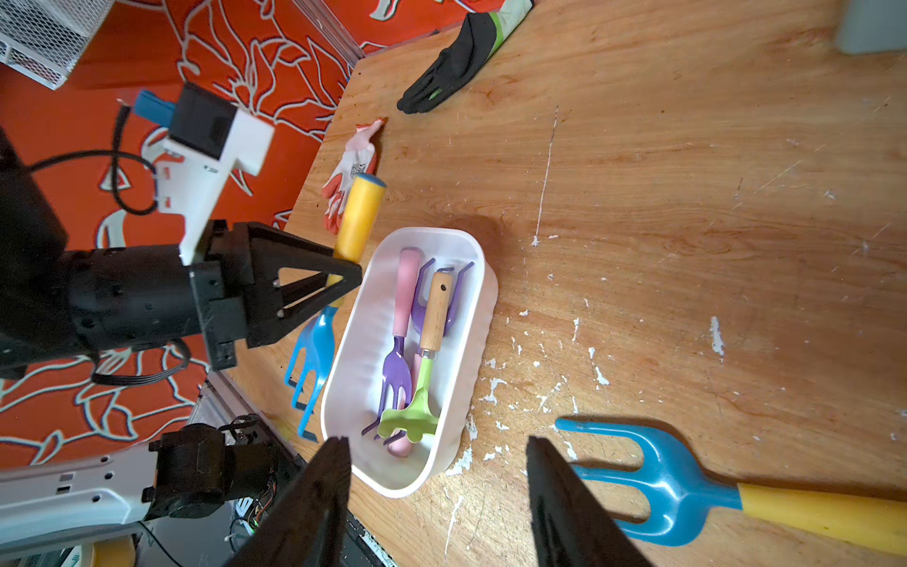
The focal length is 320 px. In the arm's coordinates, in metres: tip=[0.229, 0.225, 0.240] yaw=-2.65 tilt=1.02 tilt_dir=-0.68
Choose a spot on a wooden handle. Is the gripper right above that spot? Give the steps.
Wooden handle: at (442, 282)
Going straight down, the gripper lands at: (589, 446)
Offset right in the picture ≈ -0.116 m
Offset up in the picture ≈ 0.150 m
Picture right, in the arm's axes = (cos(yaw), sin(yaw)) = (cos(-2.65), sin(-2.65)) = (-0.882, -0.472)
Picture up, in the arm's axes = (-sin(yaw), cos(yaw)) = (0.472, -0.882)
Move = offset right × picture right + offset up × picture up = -0.116 × (-0.882, -0.472) + 0.150 × (0.472, -0.882) = (0.173, -0.078) m
Goal = tip + move = (0.229, 0.225) + (0.173, -0.078) = (0.402, 0.147) m
Length of the move = √(0.173² + (-0.078)²) = 0.190 m
Lined up (within 0.02 m)? 0.190 ≥ 0.02, so no
